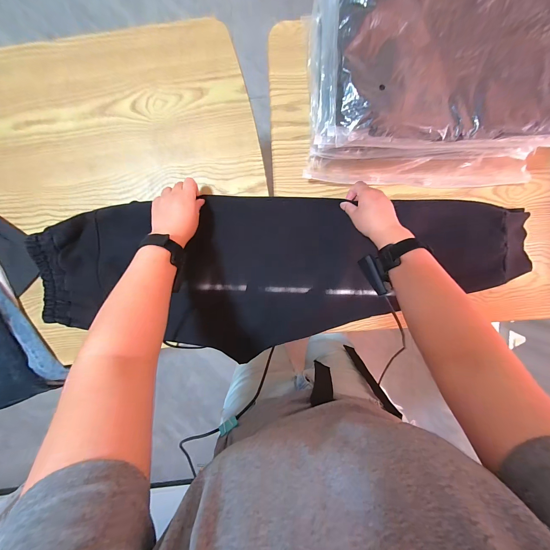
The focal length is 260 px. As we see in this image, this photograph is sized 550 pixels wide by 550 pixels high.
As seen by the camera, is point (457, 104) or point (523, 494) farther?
point (457, 104)

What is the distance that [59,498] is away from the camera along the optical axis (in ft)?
0.535

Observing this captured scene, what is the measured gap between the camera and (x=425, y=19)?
309 mm

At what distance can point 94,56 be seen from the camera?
47.3 centimetres

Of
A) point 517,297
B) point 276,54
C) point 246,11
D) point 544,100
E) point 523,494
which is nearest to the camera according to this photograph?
point 523,494

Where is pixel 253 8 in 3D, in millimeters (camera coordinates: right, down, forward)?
(-94, -1180, 1138)

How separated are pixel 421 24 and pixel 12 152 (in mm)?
682

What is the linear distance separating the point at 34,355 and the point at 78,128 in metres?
0.456

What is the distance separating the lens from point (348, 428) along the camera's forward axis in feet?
0.817

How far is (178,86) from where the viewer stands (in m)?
0.477

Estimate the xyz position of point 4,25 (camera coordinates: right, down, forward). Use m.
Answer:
(-1.193, -1.099, 1.131)

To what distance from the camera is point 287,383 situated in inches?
18.53

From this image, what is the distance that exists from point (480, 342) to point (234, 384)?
1.578 ft

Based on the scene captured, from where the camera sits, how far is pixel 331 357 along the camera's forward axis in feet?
2.059

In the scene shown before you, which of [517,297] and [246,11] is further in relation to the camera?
[246,11]

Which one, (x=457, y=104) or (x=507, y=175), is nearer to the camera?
(x=457, y=104)

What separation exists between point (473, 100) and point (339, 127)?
0.187 m

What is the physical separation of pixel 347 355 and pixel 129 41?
2.574 ft

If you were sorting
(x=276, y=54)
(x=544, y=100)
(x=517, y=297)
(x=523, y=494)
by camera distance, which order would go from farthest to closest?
(x=517, y=297) → (x=276, y=54) → (x=544, y=100) → (x=523, y=494)

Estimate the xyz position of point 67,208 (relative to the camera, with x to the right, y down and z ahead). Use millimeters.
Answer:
(-407, -130, 503)

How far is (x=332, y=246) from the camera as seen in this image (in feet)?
1.636

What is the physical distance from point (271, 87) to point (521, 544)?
62.7cm

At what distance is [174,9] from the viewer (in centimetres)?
115.4
